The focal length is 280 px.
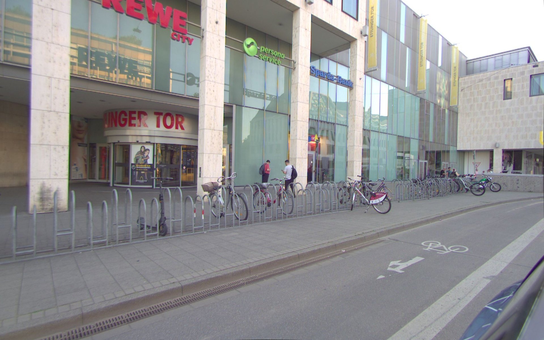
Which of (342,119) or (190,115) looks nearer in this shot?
(190,115)

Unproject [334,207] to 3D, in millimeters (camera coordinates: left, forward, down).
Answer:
(-2388, 10125, 1410)

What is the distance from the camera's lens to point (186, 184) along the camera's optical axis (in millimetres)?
18293

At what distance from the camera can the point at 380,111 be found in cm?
2549

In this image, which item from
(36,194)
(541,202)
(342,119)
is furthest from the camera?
(342,119)

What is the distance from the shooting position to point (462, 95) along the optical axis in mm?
38807

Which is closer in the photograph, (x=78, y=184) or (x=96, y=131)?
(x=78, y=184)

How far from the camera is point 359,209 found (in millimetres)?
9609

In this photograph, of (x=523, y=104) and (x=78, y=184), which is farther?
(x=523, y=104)

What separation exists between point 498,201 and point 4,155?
2351 centimetres

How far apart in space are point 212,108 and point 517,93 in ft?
133

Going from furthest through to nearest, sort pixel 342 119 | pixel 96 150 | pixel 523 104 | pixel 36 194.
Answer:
pixel 523 104, pixel 342 119, pixel 96 150, pixel 36 194

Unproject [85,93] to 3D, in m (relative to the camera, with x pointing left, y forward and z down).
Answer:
(7.85, 12.11, -3.04)

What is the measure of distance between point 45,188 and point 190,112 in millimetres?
9051

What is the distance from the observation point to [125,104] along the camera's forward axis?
1417 cm

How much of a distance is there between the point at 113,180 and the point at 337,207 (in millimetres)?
15393

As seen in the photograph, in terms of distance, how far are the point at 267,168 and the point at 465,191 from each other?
41.5ft

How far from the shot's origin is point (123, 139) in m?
15.2

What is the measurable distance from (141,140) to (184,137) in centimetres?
225

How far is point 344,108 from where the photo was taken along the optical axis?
22.0 meters

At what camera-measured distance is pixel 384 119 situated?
25938 mm

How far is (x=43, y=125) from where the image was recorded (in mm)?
7737

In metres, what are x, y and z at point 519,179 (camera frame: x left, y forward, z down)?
(-18.83, 21.08, 0.95)
